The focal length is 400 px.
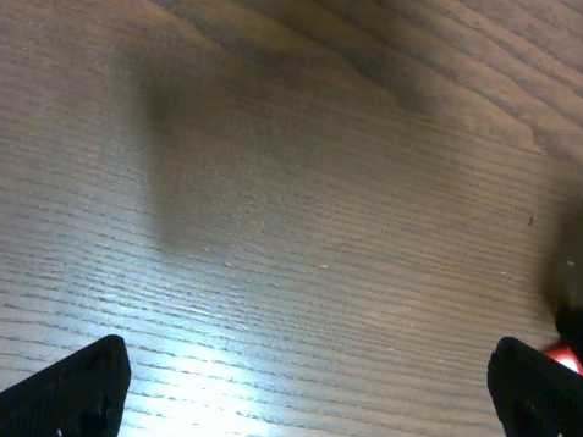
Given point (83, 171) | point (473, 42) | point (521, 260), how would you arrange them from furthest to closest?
point (521, 260) → point (473, 42) → point (83, 171)

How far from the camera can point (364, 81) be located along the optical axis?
185 millimetres

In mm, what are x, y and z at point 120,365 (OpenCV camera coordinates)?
(-41, 35, 96)

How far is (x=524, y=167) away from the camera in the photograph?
206mm

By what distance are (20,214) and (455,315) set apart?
0.691 feet

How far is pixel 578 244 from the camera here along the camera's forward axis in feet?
0.718

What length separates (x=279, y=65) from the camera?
17.7 cm

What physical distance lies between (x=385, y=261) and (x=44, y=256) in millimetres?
153

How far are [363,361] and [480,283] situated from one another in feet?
0.250

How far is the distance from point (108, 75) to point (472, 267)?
196 mm

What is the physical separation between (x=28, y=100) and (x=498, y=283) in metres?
0.238

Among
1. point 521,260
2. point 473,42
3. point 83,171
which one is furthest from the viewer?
point 521,260

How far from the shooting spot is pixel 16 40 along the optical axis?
15.7cm

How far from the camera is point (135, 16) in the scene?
0.537ft

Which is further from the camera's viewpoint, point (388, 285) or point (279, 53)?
point (388, 285)

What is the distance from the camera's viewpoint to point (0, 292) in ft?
0.549

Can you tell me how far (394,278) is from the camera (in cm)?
20.0

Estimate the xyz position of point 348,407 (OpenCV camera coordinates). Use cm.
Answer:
(3.0, 9.8, 20.4)

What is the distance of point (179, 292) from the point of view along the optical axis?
0.181 metres

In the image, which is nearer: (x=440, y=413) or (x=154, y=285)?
(x=154, y=285)

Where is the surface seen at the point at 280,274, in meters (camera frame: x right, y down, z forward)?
(-0.005, 0.026, 0.189)

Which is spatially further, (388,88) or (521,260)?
(521,260)

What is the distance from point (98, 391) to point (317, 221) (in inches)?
4.79
